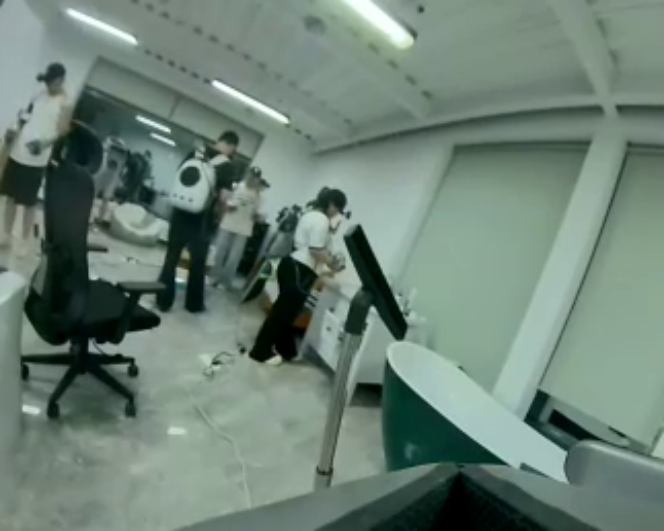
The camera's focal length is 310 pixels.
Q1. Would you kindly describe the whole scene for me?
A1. This is a tilted view of a bright room with pale walls, a shiny grey floor and strip lights on the ceiling. Several people are standing towards the back and middle, and one wears a white and dark backpack. Nearer the camera are a black office chair, a thin dark panel on a metal pole and a dark green tub-like object with a white inside.

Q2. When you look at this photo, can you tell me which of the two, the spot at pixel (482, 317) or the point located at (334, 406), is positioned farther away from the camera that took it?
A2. It's the spot at pixel (482, 317).

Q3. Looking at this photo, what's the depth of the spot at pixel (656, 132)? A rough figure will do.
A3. I'd say 1.2 m.

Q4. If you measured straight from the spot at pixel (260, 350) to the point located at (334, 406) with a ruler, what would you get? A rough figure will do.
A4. approx 2.1 m

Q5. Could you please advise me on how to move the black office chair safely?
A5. Hold it by the backrest and roll it slowly on its wheels, steering clear of the cables on the floor.

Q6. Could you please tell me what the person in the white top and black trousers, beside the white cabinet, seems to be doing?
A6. They seem to be leaning over the cabinet and working on something with their hands, though the exact task isn't clear.

